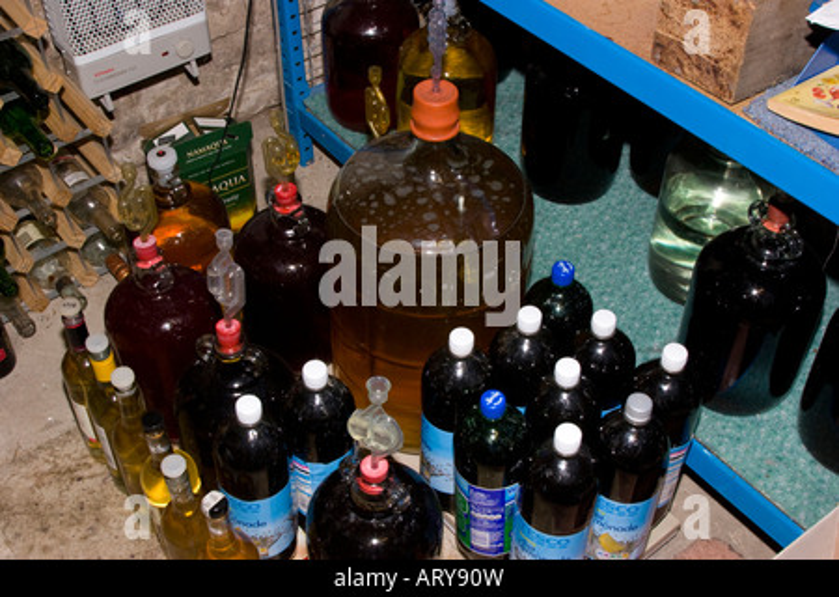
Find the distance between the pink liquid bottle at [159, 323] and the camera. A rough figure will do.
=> 7ft
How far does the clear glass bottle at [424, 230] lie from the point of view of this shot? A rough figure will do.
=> 6ft
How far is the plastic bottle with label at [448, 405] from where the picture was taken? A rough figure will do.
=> 6ft
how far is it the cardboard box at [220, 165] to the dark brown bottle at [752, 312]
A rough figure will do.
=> 3ft
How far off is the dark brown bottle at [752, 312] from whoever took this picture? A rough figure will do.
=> 6ft
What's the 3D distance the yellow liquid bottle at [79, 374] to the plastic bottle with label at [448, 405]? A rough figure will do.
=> 2ft
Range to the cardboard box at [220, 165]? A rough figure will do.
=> 8ft
